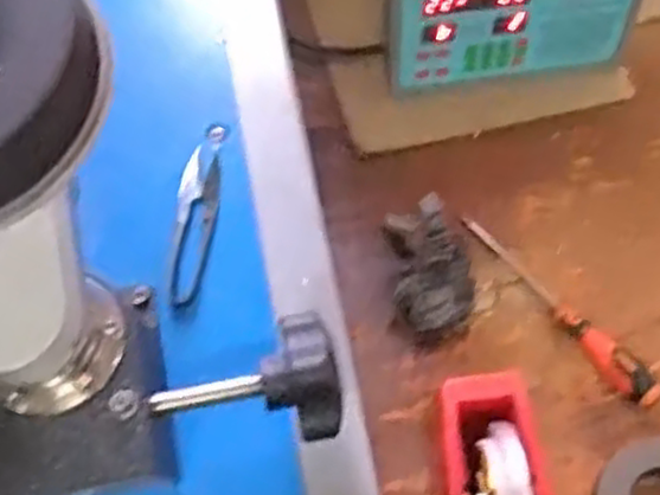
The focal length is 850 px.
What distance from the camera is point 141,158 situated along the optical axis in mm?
536

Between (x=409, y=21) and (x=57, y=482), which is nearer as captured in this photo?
(x=57, y=482)

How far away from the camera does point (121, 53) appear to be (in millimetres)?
570

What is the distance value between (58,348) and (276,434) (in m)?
0.14

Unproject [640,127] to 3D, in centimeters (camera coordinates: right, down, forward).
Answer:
(29.1, -11.3, 78.6)

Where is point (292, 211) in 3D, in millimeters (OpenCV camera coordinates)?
(-23, -22, 530)

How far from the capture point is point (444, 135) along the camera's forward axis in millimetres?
800

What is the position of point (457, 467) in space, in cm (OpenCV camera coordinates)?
(8.7, 14.9, 57.4)

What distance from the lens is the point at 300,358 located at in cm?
41.7

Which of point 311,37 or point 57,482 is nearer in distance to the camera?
point 57,482

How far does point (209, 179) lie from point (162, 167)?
30 mm

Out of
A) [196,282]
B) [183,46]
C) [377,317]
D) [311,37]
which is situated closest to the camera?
[196,282]

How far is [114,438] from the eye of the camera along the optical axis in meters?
0.41

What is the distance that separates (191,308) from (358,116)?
0.35 meters

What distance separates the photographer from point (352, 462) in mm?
481

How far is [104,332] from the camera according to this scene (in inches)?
16.43

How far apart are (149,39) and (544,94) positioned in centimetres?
40.2

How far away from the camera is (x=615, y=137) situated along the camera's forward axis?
0.79 m

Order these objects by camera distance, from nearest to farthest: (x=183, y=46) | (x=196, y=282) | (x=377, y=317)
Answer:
(x=196, y=282)
(x=183, y=46)
(x=377, y=317)

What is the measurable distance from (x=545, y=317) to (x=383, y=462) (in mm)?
184

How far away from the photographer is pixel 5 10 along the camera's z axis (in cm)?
31.7

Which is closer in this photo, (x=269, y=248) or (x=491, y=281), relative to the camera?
(x=269, y=248)

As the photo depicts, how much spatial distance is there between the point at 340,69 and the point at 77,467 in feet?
1.73
